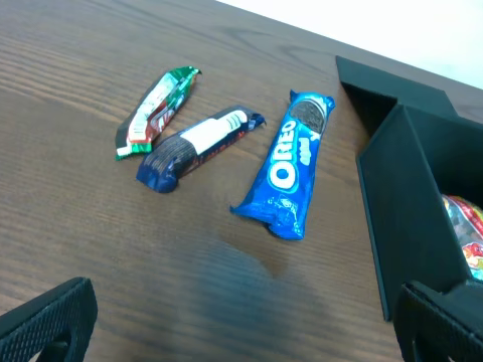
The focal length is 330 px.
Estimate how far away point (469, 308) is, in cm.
21.6
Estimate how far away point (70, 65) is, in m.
0.336
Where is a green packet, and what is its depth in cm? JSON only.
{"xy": [165, 96], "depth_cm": 30.1}
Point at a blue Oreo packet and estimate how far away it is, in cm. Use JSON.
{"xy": [275, 204], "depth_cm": 24.9}
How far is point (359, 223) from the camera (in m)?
0.303
